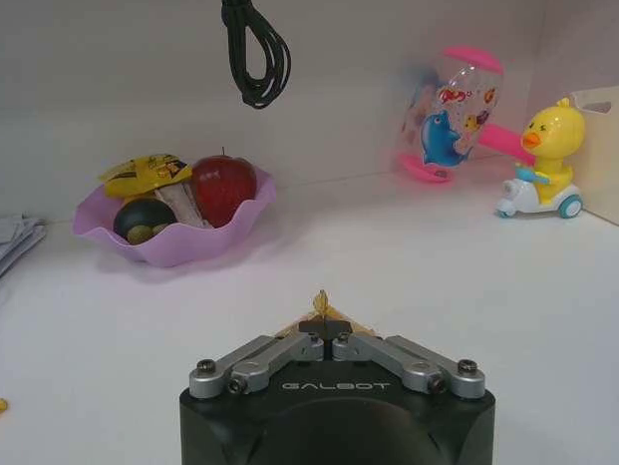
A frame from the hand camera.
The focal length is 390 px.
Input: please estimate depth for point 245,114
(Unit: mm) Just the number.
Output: 519
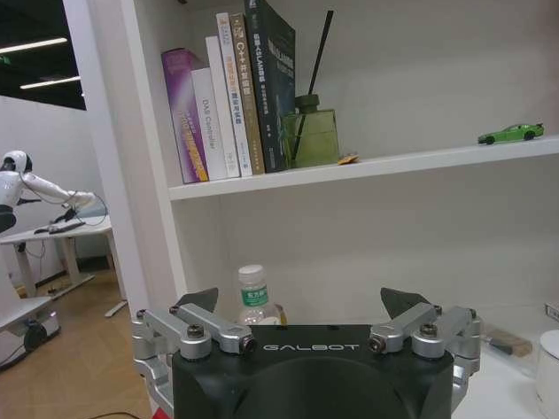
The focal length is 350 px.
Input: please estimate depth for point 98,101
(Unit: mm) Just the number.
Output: 745
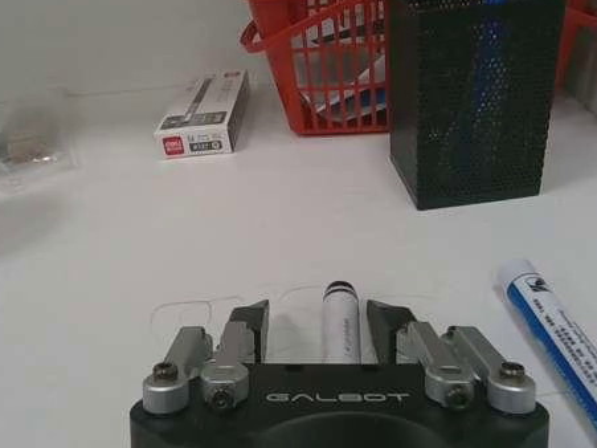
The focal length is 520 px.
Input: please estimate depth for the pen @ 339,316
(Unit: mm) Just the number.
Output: 213
